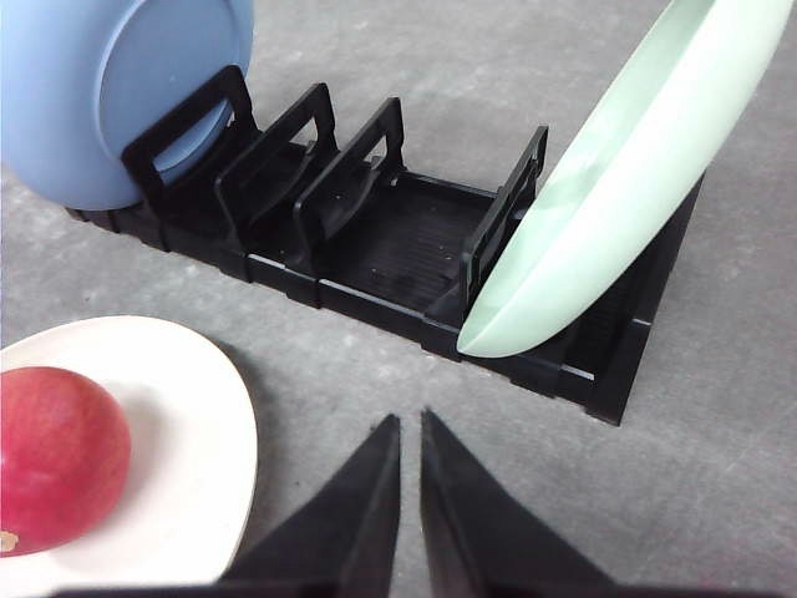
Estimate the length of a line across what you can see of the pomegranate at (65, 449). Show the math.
True size ≈ 7.3 cm
Edges: (65, 370), (65, 542)
Apparent size = 542 - 370 = 172 px
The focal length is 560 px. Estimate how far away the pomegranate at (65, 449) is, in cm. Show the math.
Distance = focal length · true size / apparent size = 560 · 7.3 / 172 = 23.8 cm
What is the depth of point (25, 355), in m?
0.310
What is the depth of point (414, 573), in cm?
23.8
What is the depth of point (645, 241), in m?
0.168
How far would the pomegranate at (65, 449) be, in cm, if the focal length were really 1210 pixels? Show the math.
Distance = focal length · true size / apparent size = 1210 · 7.3 / 172 = 51.4 cm
